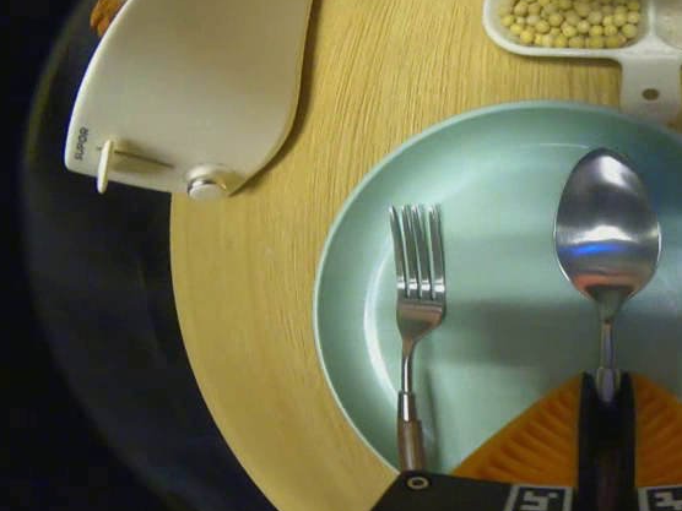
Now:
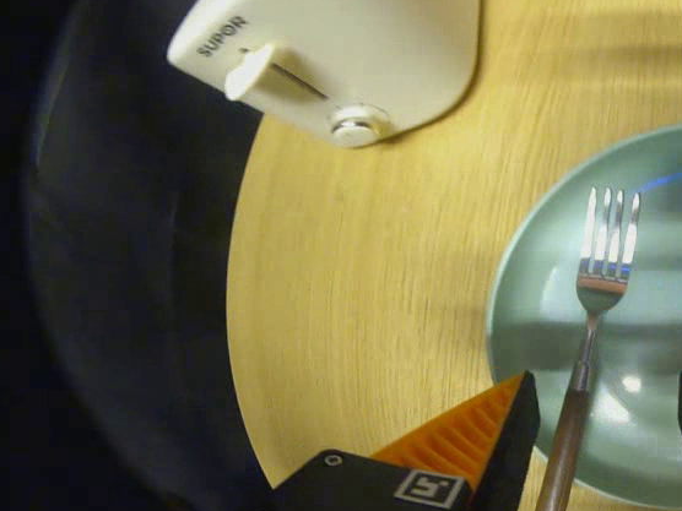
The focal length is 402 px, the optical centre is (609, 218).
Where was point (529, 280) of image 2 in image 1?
[352, 310]
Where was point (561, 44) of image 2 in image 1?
[375, 51]
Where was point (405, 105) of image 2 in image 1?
[239, 156]
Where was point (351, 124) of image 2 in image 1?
[199, 183]
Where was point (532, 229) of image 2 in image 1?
[336, 260]
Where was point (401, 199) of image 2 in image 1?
[267, 238]
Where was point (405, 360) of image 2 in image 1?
[304, 391]
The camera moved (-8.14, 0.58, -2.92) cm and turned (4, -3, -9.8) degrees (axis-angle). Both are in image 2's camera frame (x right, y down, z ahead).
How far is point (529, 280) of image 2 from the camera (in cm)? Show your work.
In image 1: (352, 310)
Lens distortion: too large to triangulate
Depth ≈ 18.9 cm
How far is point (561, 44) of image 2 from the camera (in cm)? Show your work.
In image 1: (375, 51)
Lens distortion: too large to triangulate
Depth ≈ 24.3 cm
